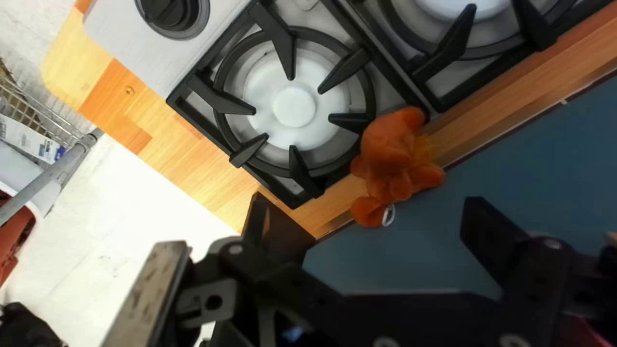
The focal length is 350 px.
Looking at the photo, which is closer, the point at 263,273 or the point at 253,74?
the point at 263,273

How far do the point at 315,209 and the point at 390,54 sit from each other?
0.156 meters

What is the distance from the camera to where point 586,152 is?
0.542ft

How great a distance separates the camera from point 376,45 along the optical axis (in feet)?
0.718

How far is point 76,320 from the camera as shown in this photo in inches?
65.45

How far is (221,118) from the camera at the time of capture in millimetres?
259

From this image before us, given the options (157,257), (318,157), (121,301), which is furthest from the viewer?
(121,301)

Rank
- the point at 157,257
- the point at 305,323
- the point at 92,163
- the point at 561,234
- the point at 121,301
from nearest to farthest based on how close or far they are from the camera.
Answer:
the point at 305,323 → the point at 157,257 → the point at 561,234 → the point at 92,163 → the point at 121,301

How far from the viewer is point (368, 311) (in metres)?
0.078

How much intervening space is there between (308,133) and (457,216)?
0.118 m

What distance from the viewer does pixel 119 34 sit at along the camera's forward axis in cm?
24.5

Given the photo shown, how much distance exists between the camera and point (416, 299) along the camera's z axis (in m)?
0.093

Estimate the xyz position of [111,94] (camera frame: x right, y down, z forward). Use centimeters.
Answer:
(-16.1, -6.5, 29.1)

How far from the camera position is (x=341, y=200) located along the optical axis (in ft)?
1.028

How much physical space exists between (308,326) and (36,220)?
1046 millimetres

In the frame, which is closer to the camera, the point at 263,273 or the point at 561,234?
the point at 263,273

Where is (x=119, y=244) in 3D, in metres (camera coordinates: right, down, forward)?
(-0.691, 0.260, 1.303)

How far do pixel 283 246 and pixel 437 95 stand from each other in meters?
0.172

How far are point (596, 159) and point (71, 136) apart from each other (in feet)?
3.475

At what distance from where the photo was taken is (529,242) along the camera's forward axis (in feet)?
0.390

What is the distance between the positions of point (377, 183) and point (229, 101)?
4.52 inches

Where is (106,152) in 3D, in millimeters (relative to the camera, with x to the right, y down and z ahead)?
(-604, -63, 1062)

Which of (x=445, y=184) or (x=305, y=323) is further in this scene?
(x=445, y=184)
